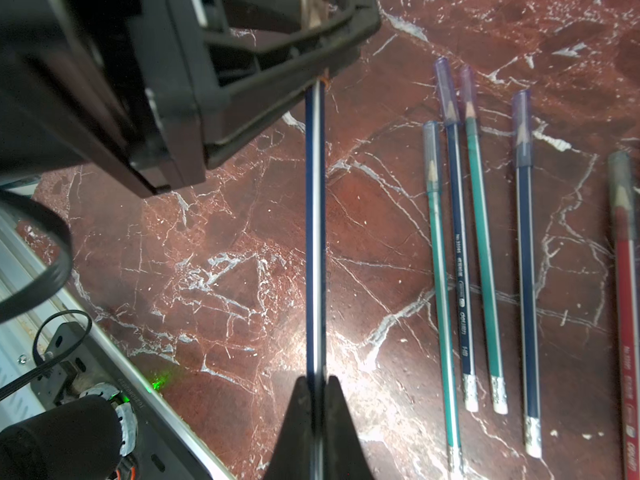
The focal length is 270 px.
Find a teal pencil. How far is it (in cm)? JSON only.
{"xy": [467, 74], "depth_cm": 18.5}
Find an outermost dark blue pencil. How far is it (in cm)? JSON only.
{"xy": [446, 89], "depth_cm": 18.6}
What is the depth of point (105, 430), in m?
0.201
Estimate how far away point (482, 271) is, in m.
0.168
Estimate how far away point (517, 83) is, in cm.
17.8
